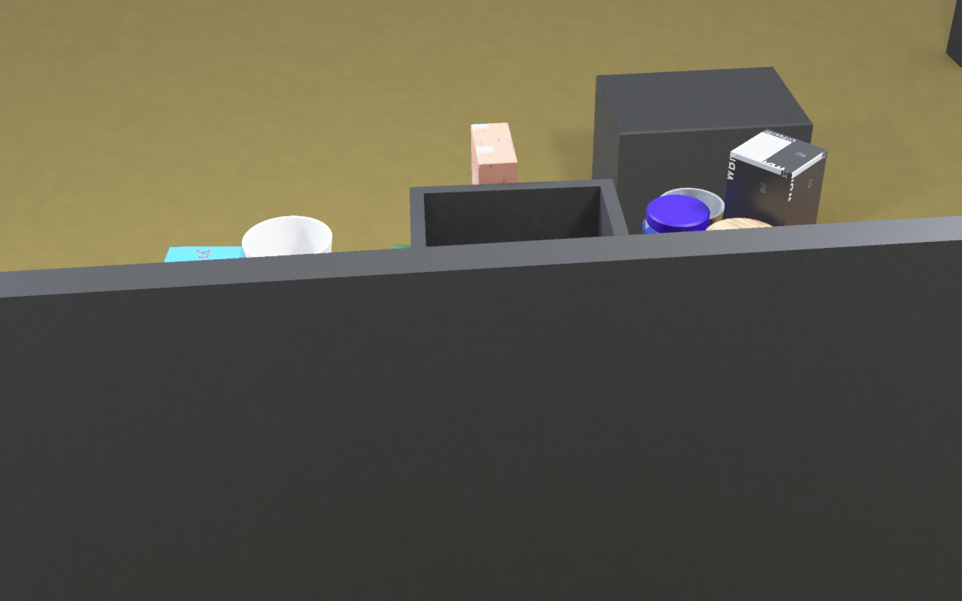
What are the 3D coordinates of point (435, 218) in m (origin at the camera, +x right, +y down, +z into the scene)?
(-0.045, -0.081, 1.232)

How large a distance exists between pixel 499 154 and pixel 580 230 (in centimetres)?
11.1

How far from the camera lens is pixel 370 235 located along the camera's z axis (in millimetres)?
2989

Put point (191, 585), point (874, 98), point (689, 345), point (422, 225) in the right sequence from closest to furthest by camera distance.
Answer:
point (689, 345)
point (191, 585)
point (422, 225)
point (874, 98)

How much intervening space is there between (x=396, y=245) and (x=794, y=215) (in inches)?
16.10

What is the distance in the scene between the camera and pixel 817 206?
126.1 cm

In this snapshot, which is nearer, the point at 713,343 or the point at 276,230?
the point at 713,343

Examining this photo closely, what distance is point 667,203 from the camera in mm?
1283

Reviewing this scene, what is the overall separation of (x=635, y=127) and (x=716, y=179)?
0.227 m

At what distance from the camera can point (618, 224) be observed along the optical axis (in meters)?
1.161

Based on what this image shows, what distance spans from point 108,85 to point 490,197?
278.7 cm

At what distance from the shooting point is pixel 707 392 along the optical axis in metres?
0.579

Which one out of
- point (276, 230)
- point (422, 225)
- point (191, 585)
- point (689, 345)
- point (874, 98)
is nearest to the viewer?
point (689, 345)

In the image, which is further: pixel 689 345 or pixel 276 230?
pixel 276 230

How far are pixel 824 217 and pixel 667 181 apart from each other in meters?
0.497

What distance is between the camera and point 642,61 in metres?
3.807

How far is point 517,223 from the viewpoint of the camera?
1241mm

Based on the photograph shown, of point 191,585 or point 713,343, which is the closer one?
point 713,343

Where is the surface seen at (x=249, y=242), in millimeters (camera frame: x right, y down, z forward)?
(-235, -59, 1268)

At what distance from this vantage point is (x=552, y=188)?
1220 millimetres

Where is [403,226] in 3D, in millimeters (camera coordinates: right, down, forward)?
(-186, -179, 3022)

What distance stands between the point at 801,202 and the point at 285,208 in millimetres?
2040

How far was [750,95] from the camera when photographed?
2842mm
